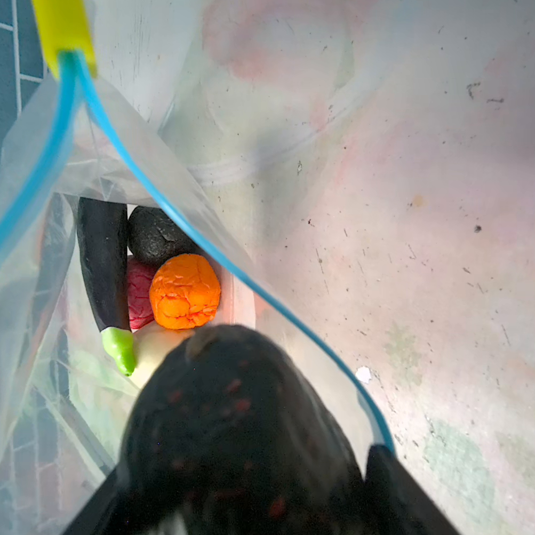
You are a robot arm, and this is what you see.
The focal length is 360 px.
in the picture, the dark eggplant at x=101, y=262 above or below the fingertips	above
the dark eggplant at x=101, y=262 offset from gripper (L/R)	left: 12.3 cm
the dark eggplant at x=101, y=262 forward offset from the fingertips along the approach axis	20.7 cm
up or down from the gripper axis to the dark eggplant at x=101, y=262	down
